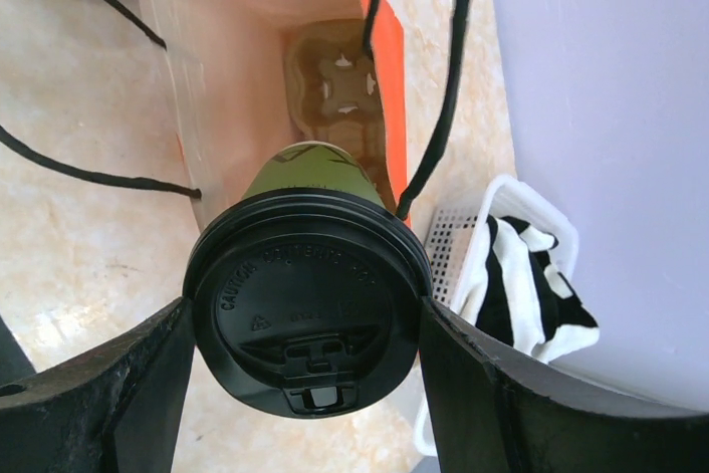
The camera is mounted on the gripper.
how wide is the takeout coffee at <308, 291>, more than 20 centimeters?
no

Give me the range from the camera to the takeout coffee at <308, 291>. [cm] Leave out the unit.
14

